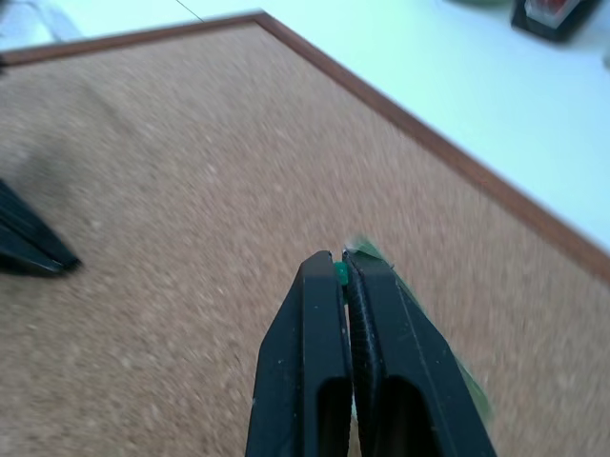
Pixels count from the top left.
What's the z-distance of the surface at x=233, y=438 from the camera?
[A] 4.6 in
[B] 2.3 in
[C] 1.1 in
A
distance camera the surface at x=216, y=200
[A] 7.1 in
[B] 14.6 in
A
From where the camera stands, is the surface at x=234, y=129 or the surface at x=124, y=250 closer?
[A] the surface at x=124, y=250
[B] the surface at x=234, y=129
A
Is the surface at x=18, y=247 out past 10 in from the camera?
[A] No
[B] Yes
A
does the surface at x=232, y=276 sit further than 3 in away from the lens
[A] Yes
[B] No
A
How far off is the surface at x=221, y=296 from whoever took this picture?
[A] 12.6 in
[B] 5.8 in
B
